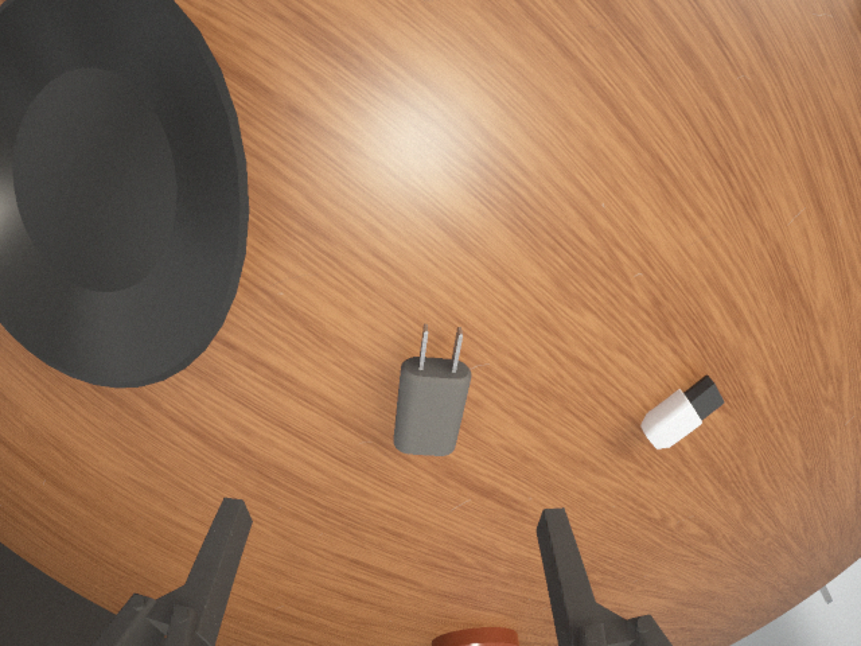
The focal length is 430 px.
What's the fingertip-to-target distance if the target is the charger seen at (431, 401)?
52mm.
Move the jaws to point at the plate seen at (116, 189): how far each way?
Left by 105mm, then up by 101mm.
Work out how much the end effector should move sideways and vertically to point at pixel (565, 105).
Right by 58mm, then up by 121mm.
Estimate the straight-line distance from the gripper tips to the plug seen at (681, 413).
145mm.
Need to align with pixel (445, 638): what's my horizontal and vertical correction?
Right by 28mm, then down by 313mm.
